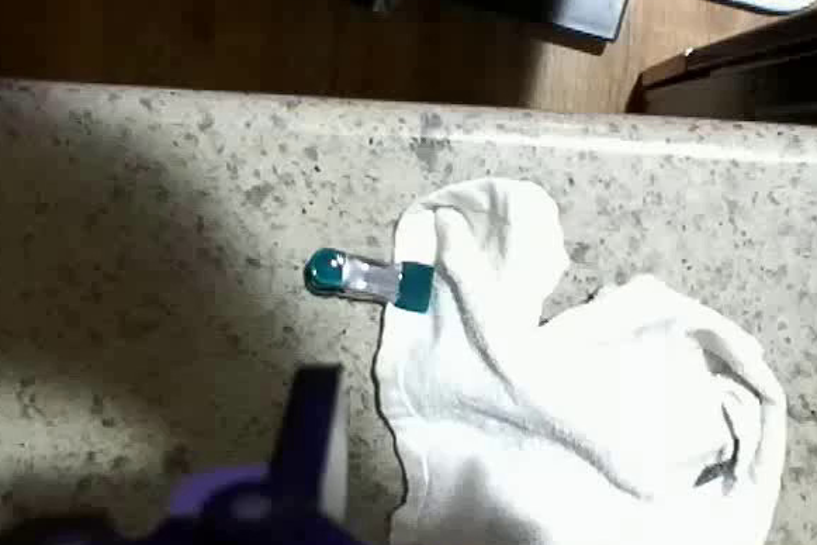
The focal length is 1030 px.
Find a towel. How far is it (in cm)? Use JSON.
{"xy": [589, 424], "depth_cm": 41.8}
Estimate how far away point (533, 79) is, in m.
1.303
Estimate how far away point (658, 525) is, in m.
0.448
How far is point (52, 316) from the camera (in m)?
0.467
